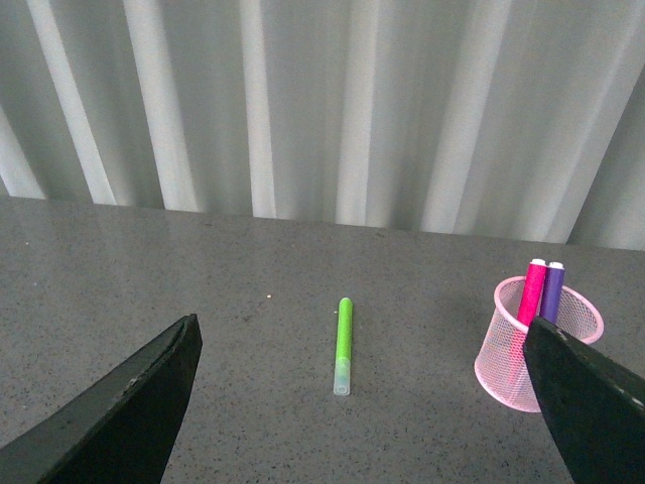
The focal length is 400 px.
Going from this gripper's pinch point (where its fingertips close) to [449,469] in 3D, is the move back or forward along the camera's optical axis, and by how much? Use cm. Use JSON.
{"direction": "forward", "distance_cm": 22.6}

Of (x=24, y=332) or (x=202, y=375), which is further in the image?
(x=24, y=332)

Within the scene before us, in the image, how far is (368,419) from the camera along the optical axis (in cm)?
36.4

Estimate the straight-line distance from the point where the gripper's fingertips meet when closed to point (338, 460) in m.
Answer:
0.275

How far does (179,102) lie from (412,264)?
16.55 inches

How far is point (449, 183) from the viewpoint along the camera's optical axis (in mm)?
626

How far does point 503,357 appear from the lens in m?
0.371

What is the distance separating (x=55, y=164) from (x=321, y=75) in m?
0.505

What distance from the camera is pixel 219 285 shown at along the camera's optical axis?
525 mm

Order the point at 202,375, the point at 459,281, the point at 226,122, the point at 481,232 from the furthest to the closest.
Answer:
the point at 481,232
the point at 226,122
the point at 459,281
the point at 202,375

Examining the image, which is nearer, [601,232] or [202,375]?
[202,375]

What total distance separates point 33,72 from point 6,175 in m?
0.199

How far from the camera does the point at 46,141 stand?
2.261ft

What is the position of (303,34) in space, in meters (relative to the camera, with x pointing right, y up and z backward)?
(-0.026, 0.296, -0.554)

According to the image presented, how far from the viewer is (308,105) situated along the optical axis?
61.7cm

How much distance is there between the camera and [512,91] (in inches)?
22.17

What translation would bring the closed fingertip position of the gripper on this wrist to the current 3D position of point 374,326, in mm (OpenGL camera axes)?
(52, -70, -369)

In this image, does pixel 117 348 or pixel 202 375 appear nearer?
pixel 202 375

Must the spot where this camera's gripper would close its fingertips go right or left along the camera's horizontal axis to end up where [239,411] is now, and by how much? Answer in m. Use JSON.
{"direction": "left", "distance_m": 0.085}

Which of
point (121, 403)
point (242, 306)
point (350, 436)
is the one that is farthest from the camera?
point (242, 306)

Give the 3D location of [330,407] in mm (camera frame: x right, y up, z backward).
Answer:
(7, -149, -373)

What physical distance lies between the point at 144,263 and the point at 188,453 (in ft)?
1.012

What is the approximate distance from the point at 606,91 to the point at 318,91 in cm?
38.7

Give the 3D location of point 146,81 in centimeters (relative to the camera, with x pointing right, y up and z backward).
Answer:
(-25.4, 24.1, -57.6)

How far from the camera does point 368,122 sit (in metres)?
0.570

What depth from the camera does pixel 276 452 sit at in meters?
0.334

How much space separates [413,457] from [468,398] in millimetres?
89
